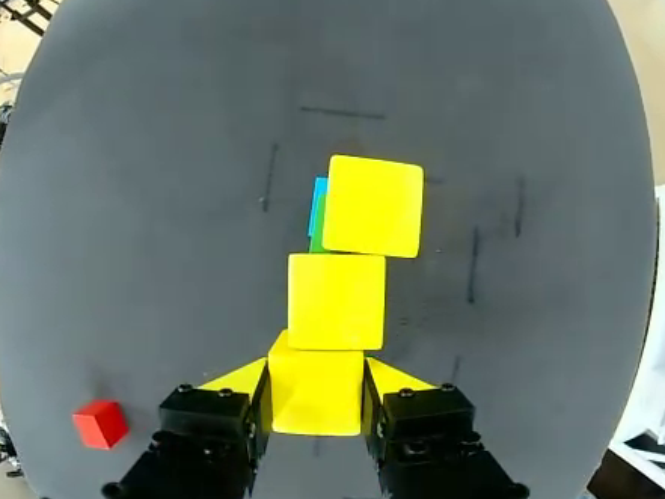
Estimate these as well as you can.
### Suppose the red cube near <101, 427> were placed in the yellow cube near <373, 201>'s spot. Would it appear larger in the camera image than it does now?
Yes

### Suppose both were swapped for identical balls at the same spots. Which ball would appear larger, the yellow cube near <373, 201> or the red cube near <101, 427>?
The yellow cube

### If a push sent the yellow cube near <373, 201> sliding away from the red cube near <101, 427>, which direction would it head from the camera's viewpoint, left or right?
Right

### To slide the yellow cube near <373, 201> toward the red cube near <101, 427>, which way should I push it, left or right, from the camera's view?
Left

